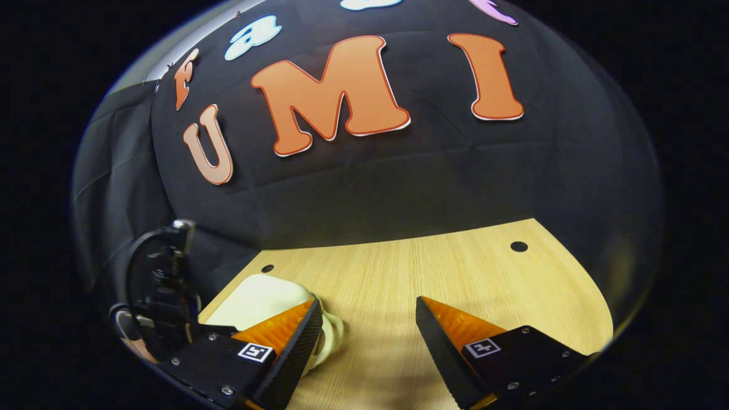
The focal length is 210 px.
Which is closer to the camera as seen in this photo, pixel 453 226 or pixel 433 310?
pixel 433 310

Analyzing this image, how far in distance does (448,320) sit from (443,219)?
511 mm

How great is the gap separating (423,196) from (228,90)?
70.2 cm

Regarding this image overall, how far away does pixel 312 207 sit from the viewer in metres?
0.600

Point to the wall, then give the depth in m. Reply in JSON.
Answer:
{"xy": [398, 190], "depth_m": 0.537}

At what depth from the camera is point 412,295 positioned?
0.425m

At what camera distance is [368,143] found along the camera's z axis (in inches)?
18.41

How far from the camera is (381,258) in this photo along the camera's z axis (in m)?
0.592

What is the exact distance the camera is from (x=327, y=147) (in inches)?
19.18

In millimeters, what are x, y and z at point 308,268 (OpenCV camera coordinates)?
(-186, 235, 624)

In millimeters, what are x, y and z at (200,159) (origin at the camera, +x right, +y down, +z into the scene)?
(-605, -201, 550)

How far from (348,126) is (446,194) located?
0.325 metres

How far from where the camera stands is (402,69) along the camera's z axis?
358 mm

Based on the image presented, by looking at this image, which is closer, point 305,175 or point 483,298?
point 483,298

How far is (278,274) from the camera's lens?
2.023 feet

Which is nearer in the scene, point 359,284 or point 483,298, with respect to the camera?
point 483,298

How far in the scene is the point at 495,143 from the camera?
0.414 meters

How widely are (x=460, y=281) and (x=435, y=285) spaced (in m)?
0.063
